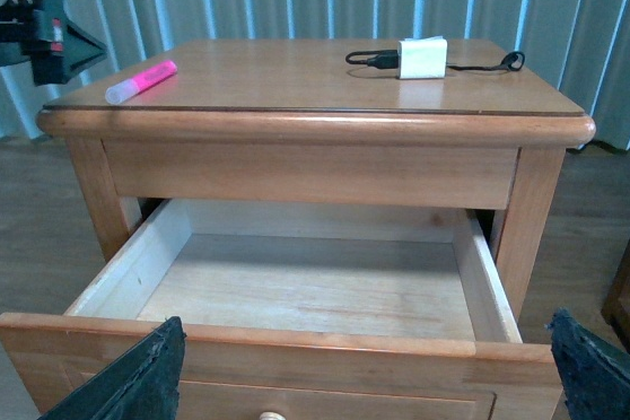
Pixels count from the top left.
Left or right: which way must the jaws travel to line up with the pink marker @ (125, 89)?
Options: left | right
left
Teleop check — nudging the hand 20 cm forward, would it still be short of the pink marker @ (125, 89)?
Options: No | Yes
Yes
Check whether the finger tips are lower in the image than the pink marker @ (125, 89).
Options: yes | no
yes
